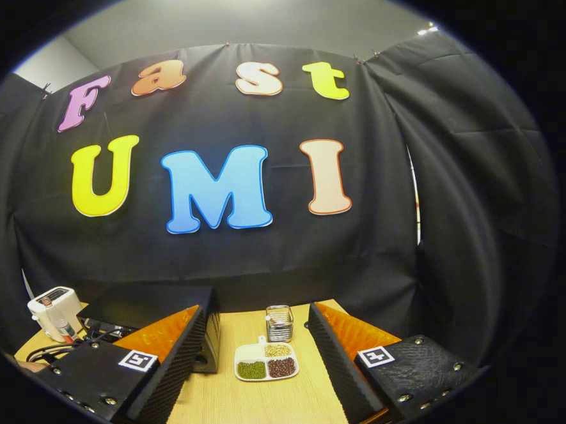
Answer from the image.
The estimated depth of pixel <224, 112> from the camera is 59.4 cm.
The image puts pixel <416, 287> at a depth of 70.6 cm.
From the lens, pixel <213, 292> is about 50.9 cm away.
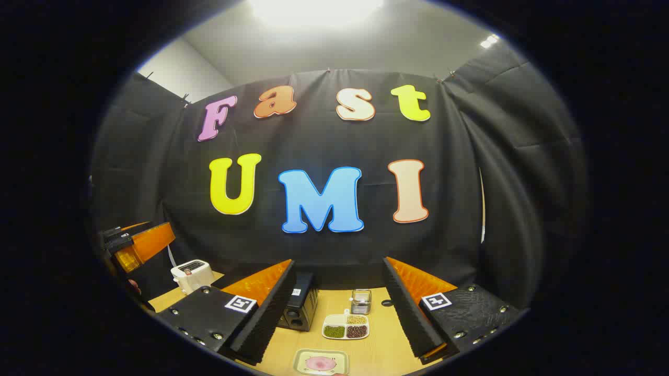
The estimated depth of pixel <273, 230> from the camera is 66.8 cm.
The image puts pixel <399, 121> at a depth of 66.0 cm.
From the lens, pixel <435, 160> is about 63.9 cm away.
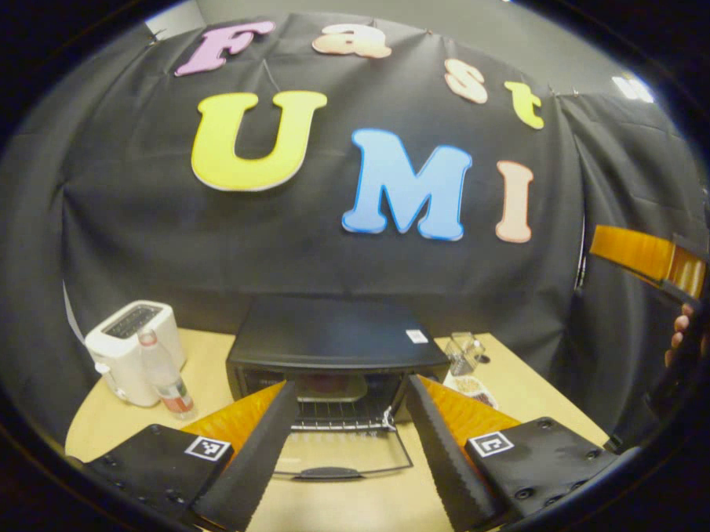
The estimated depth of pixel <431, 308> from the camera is 75.1 cm.
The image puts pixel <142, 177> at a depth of 46.8 cm.
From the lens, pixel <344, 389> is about 44.2 cm away.
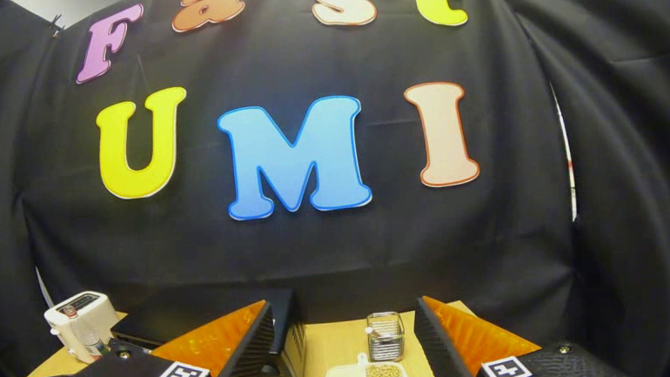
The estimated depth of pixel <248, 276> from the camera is 63.5 cm.
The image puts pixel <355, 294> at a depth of 65.9 cm.
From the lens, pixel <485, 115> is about 63.7 cm away.
